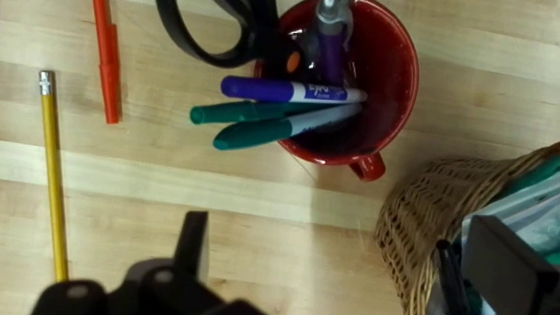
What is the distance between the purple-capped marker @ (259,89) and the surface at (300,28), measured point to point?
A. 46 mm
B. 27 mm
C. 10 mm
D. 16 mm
A. 46 mm
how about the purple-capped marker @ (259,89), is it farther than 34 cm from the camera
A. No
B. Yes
A. No
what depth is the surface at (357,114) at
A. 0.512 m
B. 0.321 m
B. 0.321 m
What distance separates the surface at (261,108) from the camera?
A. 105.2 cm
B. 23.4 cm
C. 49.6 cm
B. 23.4 cm
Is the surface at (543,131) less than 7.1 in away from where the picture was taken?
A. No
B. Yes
A. No
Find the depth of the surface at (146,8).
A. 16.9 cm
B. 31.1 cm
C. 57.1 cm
B. 31.1 cm
